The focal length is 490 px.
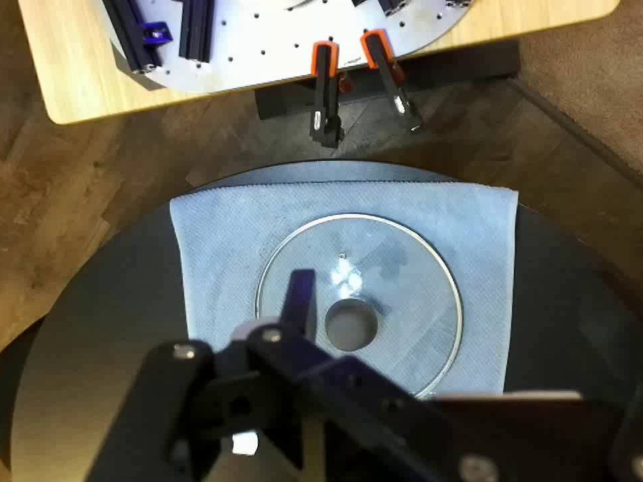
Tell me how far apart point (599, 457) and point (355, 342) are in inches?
19.06

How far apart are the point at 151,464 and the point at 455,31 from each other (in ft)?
1.865

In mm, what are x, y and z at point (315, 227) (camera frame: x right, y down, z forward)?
(-7, -17, 623)

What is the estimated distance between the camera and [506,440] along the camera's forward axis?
3.27 inches

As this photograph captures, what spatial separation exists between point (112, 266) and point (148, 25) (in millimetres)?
332

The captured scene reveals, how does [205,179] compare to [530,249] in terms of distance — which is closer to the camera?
[530,249]

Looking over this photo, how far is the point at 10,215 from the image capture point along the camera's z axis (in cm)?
181.1

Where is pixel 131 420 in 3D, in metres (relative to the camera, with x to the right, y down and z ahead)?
(-0.034, 0.032, 0.090)

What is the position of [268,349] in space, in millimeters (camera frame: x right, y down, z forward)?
(-12, 24, 111)

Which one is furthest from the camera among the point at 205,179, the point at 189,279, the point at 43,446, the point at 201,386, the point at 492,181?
the point at 205,179

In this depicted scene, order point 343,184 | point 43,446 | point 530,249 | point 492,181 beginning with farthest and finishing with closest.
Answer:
point 492,181, point 43,446, point 343,184, point 530,249

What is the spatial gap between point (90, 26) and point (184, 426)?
0.686 m

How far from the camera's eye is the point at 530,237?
1.796 ft

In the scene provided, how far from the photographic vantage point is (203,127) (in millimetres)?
1584

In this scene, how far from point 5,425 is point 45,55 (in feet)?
2.868

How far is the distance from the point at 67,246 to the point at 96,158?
335mm

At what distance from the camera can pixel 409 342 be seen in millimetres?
614

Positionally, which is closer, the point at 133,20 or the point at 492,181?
the point at 133,20

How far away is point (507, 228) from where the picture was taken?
1.817ft

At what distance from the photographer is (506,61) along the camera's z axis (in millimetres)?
1232

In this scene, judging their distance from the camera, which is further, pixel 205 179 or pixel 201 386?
pixel 205 179

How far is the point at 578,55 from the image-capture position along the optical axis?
4.056 feet

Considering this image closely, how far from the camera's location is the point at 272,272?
0.649 m
